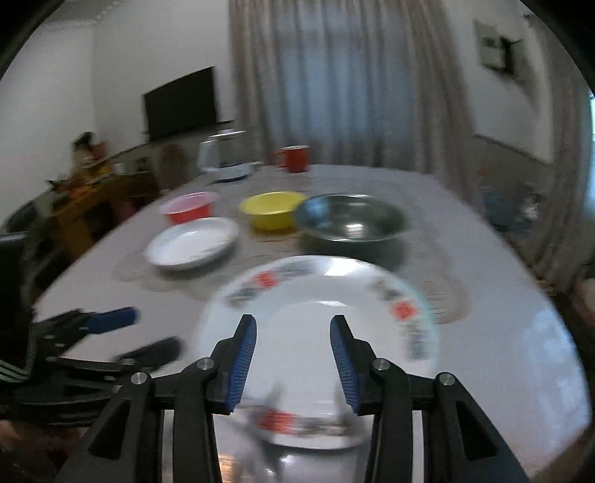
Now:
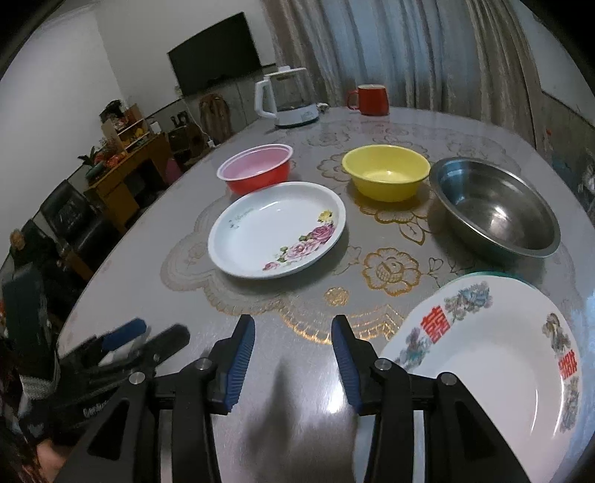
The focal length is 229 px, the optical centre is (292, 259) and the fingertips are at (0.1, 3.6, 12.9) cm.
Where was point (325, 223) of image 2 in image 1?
[222, 242]
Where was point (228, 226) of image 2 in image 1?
[160, 243]
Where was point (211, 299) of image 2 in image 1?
[143, 285]
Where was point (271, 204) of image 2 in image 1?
[192, 232]
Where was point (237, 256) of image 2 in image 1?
[162, 260]
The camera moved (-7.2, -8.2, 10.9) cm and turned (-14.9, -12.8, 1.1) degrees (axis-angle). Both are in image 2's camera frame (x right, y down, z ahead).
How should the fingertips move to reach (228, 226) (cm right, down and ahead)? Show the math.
Same point in image 1: (160, 243)
Lens distortion: large, but it has little effect on this depth
With the camera's turn undone = (160, 243) rotated by (14.9, 12.8, -1.1) degrees = (216, 187)
Disparity in y = 187 - 226 = -39 px
Pixels from centre = 187 - 259 = -72 px
Depth = (focal length · move down - pixels from centre · move ahead) / disparity = (229 · (-8.2) - (-72) · 10.9) / (-39) = (-1877.8 - (-784.8)) / (-39) = -1093 / (-39) = 28.0 cm
Right of the camera ≈ -8.1 cm
Down from the camera ≈ -4.2 cm
From the fingertips = (right, down, depth) - fingertips = (-8.1, -4.2, 28.0) - (0.1, 3.6, 12.9) = (-8.2, -7.8, 15.1) cm
Between the fingers? no
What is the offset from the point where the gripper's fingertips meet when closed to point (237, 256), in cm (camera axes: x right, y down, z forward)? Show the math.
Same point in image 1: (162, 260)
Lens distortion: large, but it has little effect on this depth
With the camera's turn undone = (162, 260) rotated by (14.9, 12.8, -1.1) degrees = (220, 204)
Disparity in y = 204 - 256 = -52 px
Pixels from centre = 204 - 259 = -55 px
Depth = (focal length · move down - pixels from centre · move ahead) / disparity = (229 · (-8.2) - (-55) · 10.9) / (-52) = (-1877.8 - (-599.5)) / (-52) = -1278.3 / (-52) = 24.6 cm
Right of the camera ≈ -6.1 cm
Down from the camera ≈ -0.3 cm
From the fingertips = (right, down, depth) - fingertips = (-6.1, -0.3, 24.6) - (0.1, 3.6, 12.9) = (-6.2, -3.9, 11.7) cm
Between the fingers? no
